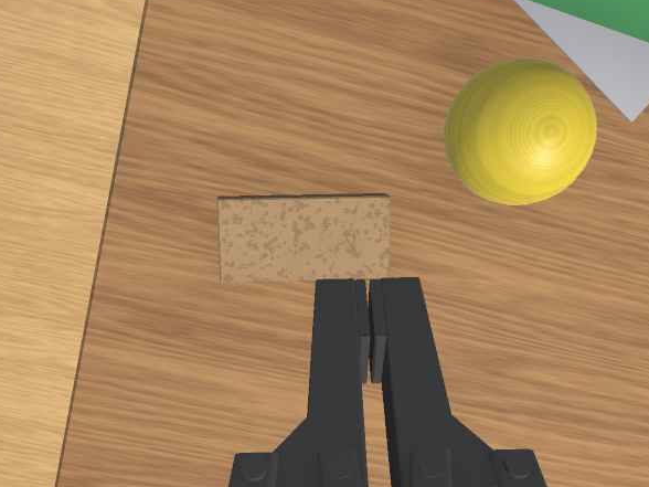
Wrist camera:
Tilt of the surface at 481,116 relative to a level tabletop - 50 degrees
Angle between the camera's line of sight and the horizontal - 78 degrees
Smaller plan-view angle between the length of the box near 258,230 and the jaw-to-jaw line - 1 degree
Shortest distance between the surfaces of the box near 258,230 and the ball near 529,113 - 3.2 cm
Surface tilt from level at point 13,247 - 0 degrees
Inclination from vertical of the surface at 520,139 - 67 degrees
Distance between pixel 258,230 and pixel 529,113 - 13.3 cm
